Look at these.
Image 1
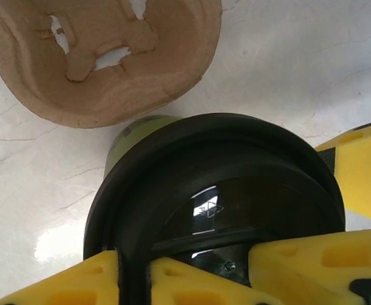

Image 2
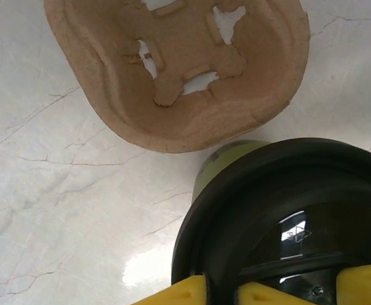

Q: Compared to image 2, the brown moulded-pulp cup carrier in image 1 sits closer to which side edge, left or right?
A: Left.
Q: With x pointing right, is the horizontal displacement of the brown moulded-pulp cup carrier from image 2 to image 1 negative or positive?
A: Negative.
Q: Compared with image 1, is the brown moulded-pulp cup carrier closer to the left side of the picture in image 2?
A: No.
